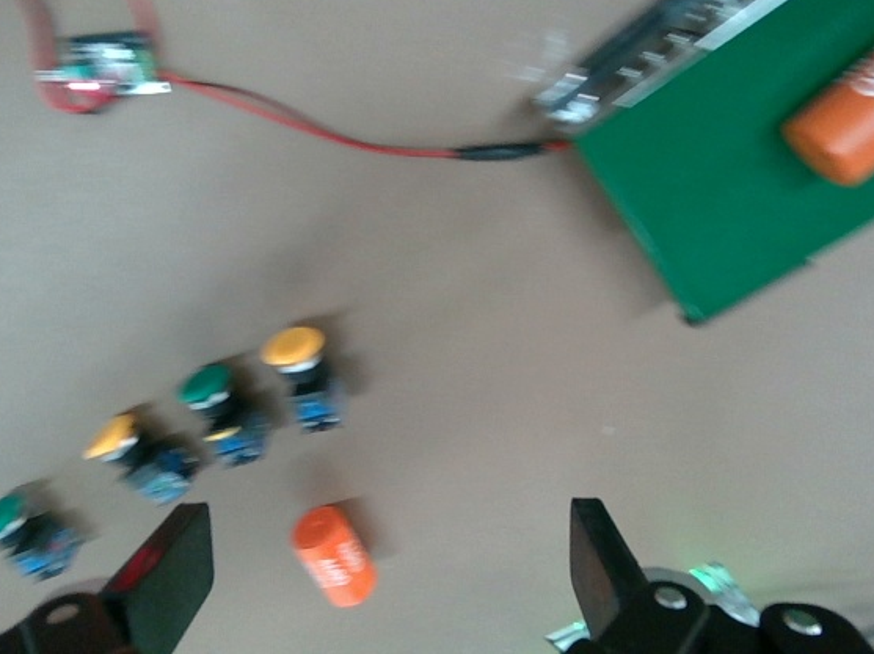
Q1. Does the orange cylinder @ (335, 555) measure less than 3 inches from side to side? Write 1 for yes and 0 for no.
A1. 1

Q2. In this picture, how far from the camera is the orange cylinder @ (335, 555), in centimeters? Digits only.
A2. 51.1

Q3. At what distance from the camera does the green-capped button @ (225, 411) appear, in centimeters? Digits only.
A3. 46.2

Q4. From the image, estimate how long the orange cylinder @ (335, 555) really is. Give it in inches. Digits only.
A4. 3.7

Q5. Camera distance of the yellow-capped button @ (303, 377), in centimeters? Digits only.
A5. 43.8

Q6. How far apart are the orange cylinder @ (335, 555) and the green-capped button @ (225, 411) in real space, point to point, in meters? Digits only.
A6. 0.160

